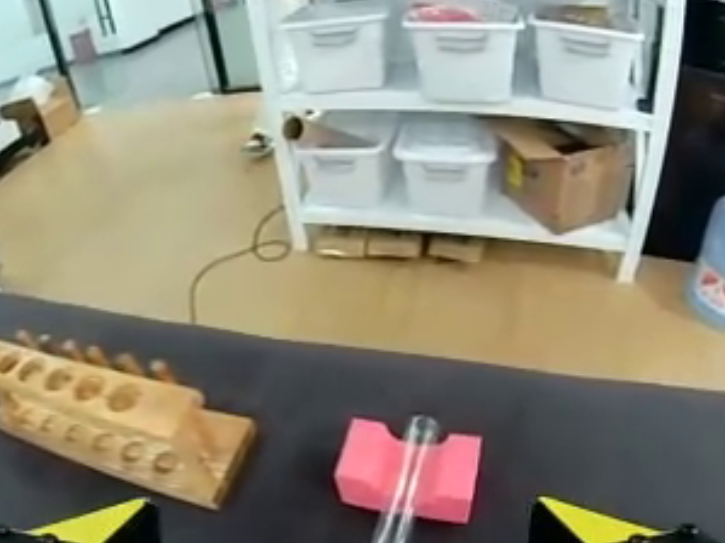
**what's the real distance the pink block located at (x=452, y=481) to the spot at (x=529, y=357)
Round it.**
about 4 ft

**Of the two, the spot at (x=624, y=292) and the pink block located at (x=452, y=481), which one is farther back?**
the spot at (x=624, y=292)

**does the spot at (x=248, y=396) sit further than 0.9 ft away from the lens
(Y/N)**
Y

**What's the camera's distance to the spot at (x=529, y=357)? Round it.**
about 4 ft

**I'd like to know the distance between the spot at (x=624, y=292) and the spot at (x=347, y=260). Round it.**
about 3 ft

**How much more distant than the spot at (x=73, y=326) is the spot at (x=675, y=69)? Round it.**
about 2 ft

